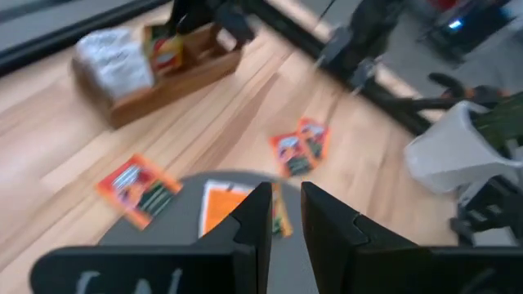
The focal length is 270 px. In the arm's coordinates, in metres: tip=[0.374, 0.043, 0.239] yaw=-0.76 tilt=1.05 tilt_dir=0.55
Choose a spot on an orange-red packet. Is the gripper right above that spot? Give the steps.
Orange-red packet: at (139, 189)
Spot straight below the gripper: (183, 289)
Error right in the picture ≈ -0.072 m
Error up in the picture ≈ 0.102 m
Picture right, in the arm's axes = (cos(yaw), sin(yaw)) = (cos(-0.76), sin(-0.76)) = (0.725, -0.689)
Picture up, in the arm's axes = (-sin(yaw), cos(yaw)) = (0.689, 0.725)
Move = error right × picture right + error up × picture up = -0.072 × (0.725, -0.689) + 0.102 × (0.689, 0.725) = (0.018, 0.124) m
Goal = tip + move = (0.374, 0.043) + (0.018, 0.124) = (0.392, 0.167) m
Length of the move = √(0.018² + 0.124²) = 0.125 m
Lined up (within 0.02 m)? 0.125 ≥ 0.02, so no
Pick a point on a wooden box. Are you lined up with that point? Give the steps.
Wooden box: at (211, 62)
Spot straight below the gripper: (183, 289)
Error right in the picture ≈ -0.023 m (measured parallel to the ground, though from here the point appears right of the landing spot)
Error up in the picture ≈ 0.305 m
Picture right, in the arm's axes = (cos(yaw), sin(yaw)) = (cos(-0.76), sin(-0.76)) = (0.725, -0.689)
Picture up, in the arm's axes = (-sin(yaw), cos(yaw)) = (0.689, 0.725)
Move = error right × picture right + error up × picture up = -0.023 × (0.725, -0.689) + 0.305 × (0.689, 0.725) = (0.193, 0.237) m
Goal = tip + move = (0.374, 0.043) + (0.193, 0.237) = (0.567, 0.280) m
Length of the move = √(0.193² + 0.237²) = 0.306 m
Lined up (within 0.02 m)? 0.306 ≥ 0.02, so no
